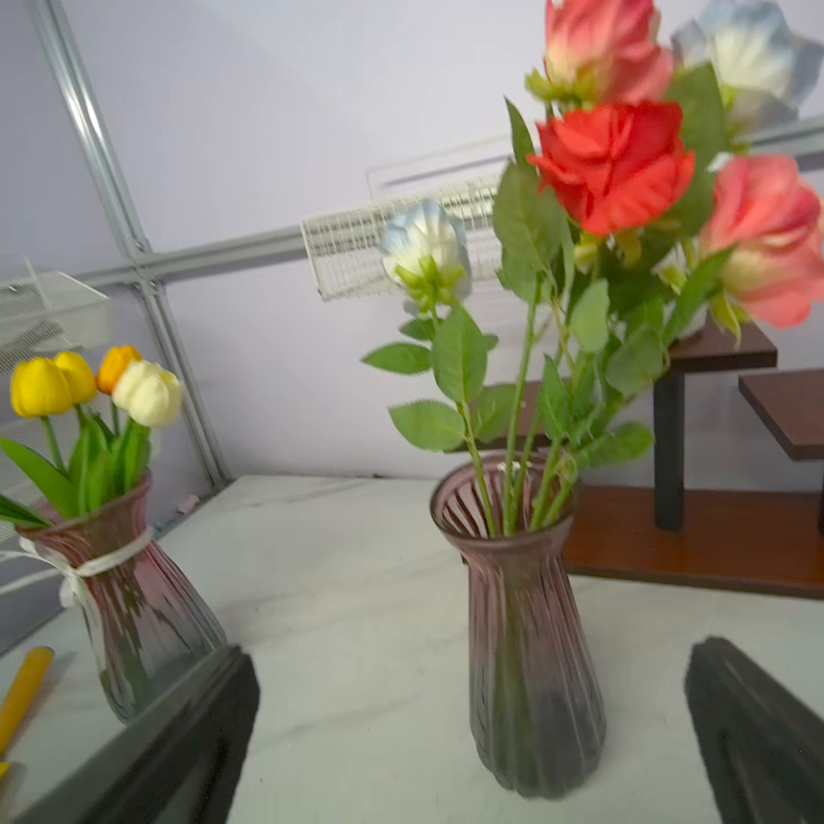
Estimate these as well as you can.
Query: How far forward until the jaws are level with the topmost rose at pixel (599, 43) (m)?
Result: about 0.239 m
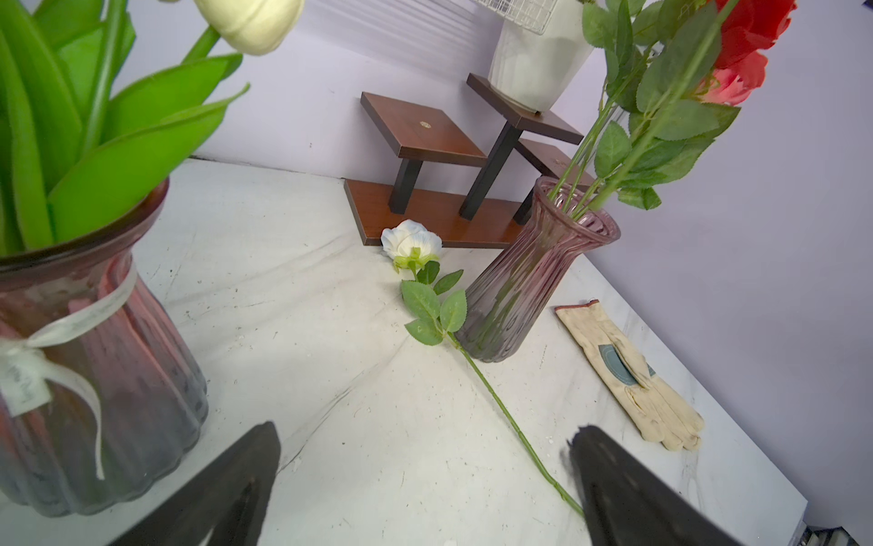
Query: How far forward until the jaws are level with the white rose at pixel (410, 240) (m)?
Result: about 0.356 m
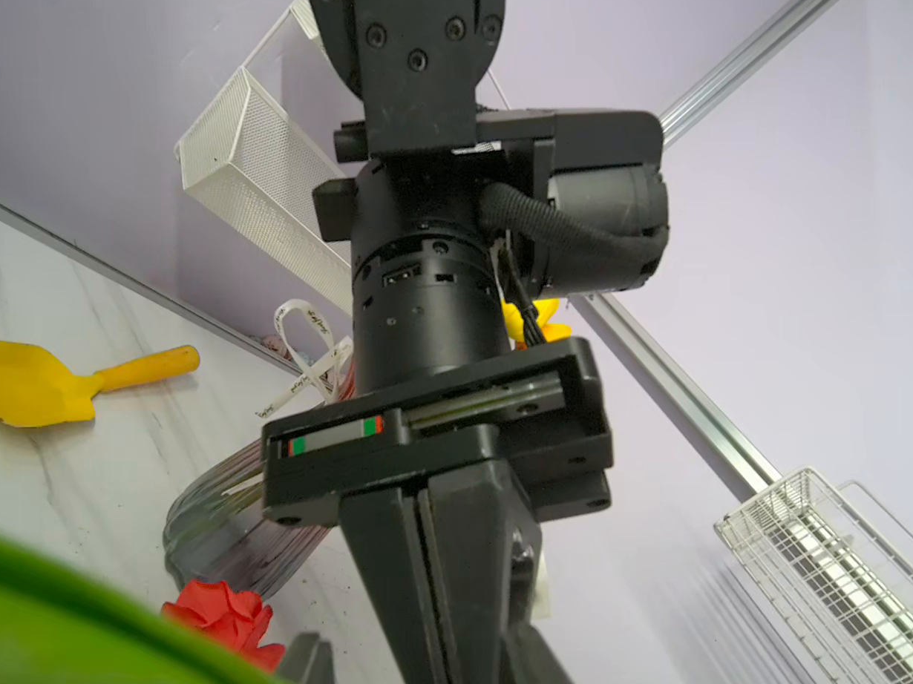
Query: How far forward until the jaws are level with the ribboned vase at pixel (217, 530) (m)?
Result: about 0.197 m
